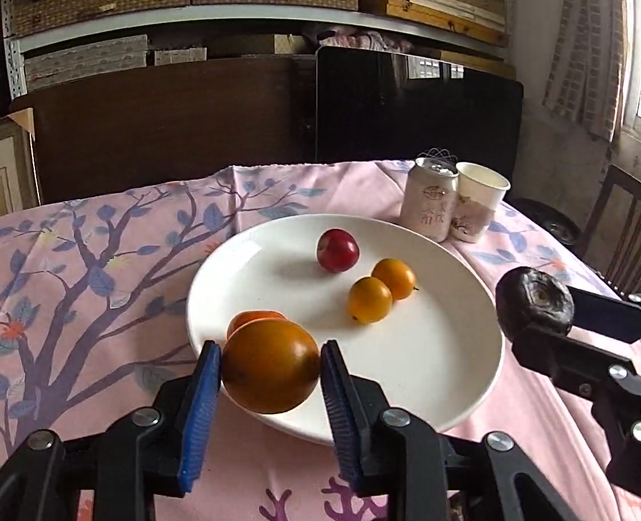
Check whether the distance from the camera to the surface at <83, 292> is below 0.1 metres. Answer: No.
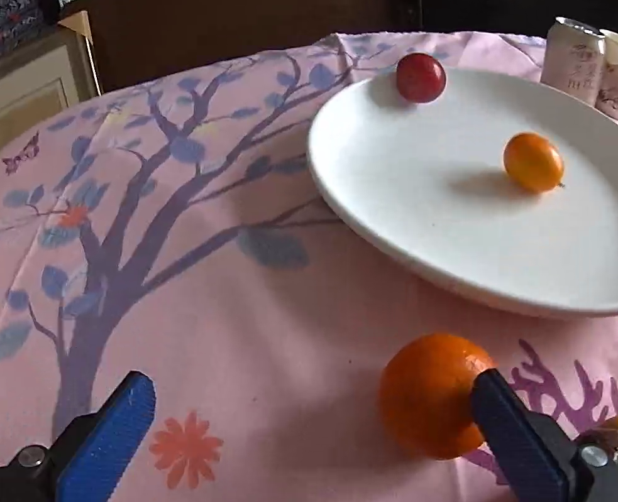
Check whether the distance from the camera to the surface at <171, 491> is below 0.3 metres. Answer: Yes.
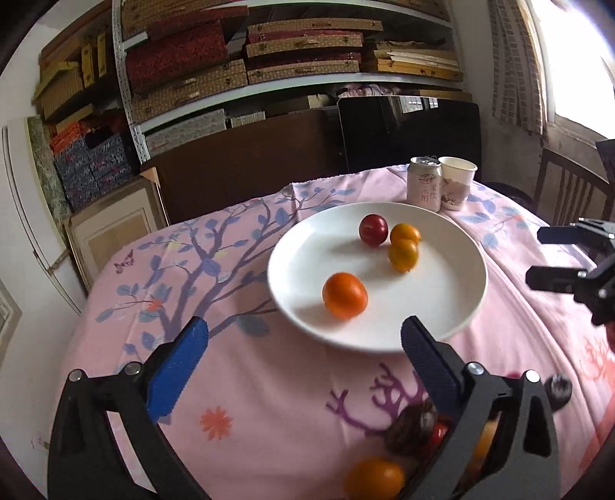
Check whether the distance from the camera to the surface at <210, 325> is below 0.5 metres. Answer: Yes.
